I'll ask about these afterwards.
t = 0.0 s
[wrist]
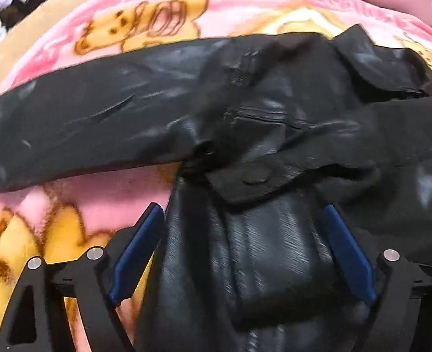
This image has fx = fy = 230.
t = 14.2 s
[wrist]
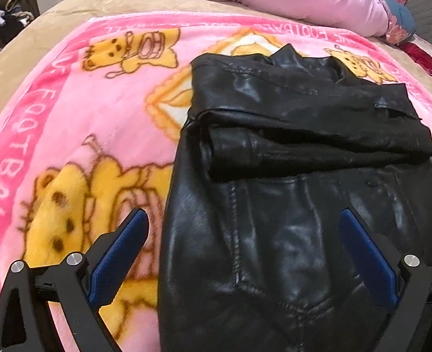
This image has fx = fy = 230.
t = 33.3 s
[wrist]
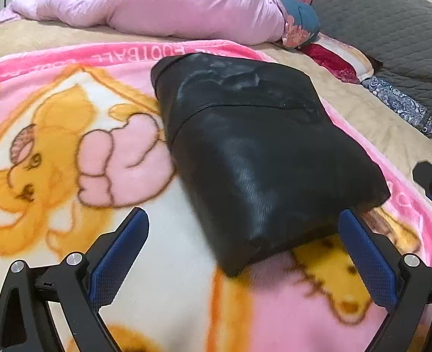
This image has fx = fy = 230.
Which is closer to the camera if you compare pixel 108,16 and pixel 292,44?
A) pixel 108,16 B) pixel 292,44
A) pixel 108,16
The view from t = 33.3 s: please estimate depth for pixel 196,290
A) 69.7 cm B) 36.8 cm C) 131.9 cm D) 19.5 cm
D) 19.5 cm
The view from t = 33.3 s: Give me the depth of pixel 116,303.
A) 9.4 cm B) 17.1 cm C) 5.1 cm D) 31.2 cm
B) 17.1 cm
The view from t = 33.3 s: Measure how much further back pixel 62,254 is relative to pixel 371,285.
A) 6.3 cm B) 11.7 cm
B) 11.7 cm
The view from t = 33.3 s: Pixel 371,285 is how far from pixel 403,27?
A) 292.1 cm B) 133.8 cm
B) 133.8 cm
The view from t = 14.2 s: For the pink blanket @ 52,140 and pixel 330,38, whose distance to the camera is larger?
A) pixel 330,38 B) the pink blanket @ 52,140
A) pixel 330,38
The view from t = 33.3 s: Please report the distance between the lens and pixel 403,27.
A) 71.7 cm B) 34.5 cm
A) 71.7 cm
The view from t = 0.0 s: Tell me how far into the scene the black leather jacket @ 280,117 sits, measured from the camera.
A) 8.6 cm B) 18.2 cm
B) 18.2 cm
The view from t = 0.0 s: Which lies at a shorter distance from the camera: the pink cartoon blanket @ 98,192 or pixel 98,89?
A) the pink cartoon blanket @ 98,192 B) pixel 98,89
A) the pink cartoon blanket @ 98,192
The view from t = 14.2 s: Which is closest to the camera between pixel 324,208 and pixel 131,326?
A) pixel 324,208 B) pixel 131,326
B) pixel 131,326
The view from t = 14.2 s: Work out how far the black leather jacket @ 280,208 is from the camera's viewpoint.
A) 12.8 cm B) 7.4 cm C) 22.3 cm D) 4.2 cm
C) 22.3 cm
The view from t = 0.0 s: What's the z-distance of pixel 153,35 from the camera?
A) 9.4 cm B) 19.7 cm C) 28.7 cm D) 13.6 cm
C) 28.7 cm
